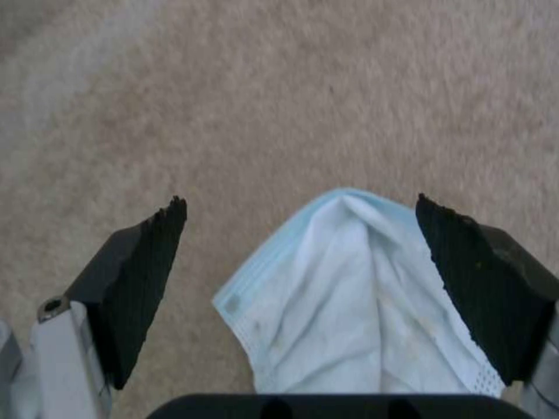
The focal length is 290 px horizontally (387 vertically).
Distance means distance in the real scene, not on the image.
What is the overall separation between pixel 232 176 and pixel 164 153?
54 mm

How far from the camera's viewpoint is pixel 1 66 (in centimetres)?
23.5

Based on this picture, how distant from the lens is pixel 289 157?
0.187 metres

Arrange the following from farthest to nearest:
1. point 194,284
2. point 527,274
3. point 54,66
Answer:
point 54,66
point 194,284
point 527,274

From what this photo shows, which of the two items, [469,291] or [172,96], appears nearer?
[469,291]

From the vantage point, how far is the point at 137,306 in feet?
0.288

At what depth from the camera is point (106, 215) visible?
0.649ft

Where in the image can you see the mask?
(356, 309)

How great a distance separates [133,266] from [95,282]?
0.011m

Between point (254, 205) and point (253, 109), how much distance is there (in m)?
0.053

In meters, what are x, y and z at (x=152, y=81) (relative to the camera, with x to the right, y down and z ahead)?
(-0.099, -0.074, 0.217)

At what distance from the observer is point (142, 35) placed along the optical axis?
0.223 m

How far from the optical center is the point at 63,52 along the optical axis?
232mm

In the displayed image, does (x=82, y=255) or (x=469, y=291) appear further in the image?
(x=82, y=255)

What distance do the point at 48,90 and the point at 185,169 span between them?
135mm

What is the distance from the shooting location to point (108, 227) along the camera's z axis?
19.5 centimetres

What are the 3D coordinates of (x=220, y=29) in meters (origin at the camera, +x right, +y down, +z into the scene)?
(-0.045, -0.100, 0.210)

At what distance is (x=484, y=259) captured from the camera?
3.44 inches
